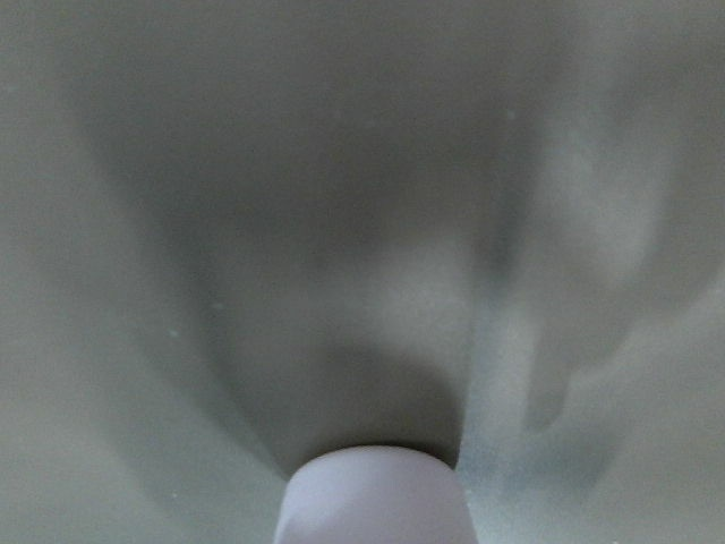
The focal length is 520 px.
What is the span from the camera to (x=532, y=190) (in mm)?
94

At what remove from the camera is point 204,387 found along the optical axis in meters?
0.136

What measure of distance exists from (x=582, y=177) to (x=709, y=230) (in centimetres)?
3.1

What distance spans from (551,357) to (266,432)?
0.269 ft

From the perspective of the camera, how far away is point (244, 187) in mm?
92

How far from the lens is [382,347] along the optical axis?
0.410ft

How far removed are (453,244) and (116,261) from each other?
0.067 m

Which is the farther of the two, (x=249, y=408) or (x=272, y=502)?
(x=272, y=502)

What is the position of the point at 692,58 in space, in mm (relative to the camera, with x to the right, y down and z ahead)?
(49, -32, 77)

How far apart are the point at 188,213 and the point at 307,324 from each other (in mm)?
37

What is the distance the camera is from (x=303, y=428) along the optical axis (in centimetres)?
15.1

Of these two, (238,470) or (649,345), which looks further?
(238,470)

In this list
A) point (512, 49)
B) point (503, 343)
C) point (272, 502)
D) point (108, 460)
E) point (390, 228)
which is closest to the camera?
point (512, 49)

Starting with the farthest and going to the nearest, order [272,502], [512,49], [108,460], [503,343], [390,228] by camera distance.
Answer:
[272,502]
[108,460]
[503,343]
[390,228]
[512,49]

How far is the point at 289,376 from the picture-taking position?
133 millimetres

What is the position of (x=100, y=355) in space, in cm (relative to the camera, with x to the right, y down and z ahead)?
(-6.3, 2.0, 12.6)

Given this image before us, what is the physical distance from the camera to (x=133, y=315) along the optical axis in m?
0.116

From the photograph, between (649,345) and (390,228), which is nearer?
(390,228)

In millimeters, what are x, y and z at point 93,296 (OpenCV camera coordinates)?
(-57, 6, 111)

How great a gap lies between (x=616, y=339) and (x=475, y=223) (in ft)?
0.173

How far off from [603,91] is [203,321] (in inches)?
3.56

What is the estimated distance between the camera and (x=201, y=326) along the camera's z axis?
119mm

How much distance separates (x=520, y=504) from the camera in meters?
0.191
